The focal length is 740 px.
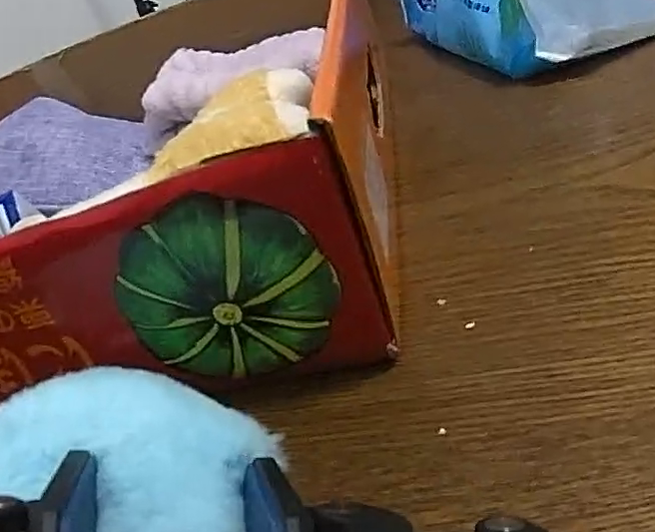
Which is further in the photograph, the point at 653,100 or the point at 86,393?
the point at 653,100

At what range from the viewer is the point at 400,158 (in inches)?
11.67

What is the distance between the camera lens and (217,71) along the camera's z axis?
0.34 metres

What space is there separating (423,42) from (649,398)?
11.23 inches

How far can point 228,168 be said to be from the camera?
0.547 feet

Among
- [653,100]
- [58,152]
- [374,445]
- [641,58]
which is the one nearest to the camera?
[374,445]

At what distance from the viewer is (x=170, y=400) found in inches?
5.74

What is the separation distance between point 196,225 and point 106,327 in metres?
0.04

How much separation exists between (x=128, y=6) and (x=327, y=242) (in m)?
1.87

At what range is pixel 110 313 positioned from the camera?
19.2 centimetres

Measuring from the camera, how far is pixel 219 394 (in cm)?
20.9

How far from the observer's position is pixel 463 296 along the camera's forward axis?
21.4 centimetres

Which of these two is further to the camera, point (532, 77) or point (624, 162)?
point (532, 77)

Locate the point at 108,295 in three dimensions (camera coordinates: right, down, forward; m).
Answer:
(-0.057, 0.008, 0.188)

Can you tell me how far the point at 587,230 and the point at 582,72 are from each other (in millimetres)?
120

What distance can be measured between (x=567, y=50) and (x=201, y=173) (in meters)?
0.21

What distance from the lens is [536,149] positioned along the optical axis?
0.882ft

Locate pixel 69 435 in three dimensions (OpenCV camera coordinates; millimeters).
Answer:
(-50, 33, 137)

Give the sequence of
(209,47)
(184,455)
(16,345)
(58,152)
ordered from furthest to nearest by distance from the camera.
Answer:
(209,47) > (58,152) > (16,345) > (184,455)

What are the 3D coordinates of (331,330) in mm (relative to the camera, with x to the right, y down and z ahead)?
(1, 17, 193)

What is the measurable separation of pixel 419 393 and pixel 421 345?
19mm

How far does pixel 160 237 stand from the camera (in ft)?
0.58
